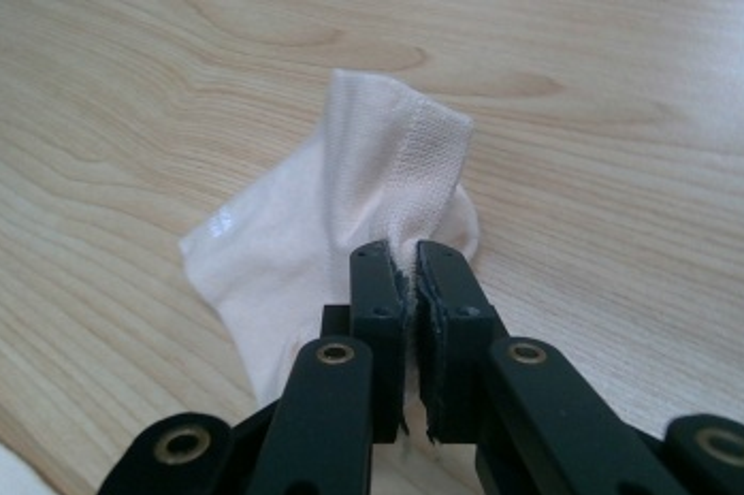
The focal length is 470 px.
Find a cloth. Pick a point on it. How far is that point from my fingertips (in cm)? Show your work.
Where the fingertips would meet: pixel (402, 282), depth ≈ 11.2 cm
Cloth: pixel (365, 186), depth ≈ 12.4 cm
Forward = object depth - fingertip depth = 12.4 - 11.2 = 1.2 cm
Right of the fingertips ≈ -0.9 cm
Down from the fingertips ≈ -2.5 cm
Distance = √(forward² + right² + down²) = √(1.2² + (-0.9)² + (-2.5)²) = 2.9 cm
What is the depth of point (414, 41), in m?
0.182
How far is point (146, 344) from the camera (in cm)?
15.1
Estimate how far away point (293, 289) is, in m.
0.128
